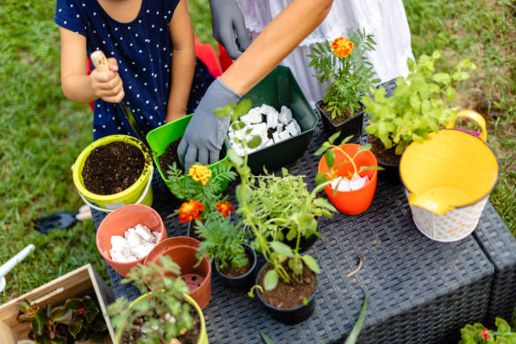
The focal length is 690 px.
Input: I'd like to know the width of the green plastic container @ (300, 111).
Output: approx. 0.2 meters
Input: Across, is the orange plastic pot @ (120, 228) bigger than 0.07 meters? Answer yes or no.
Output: yes
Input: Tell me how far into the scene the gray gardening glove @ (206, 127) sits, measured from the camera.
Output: approx. 1.3 meters
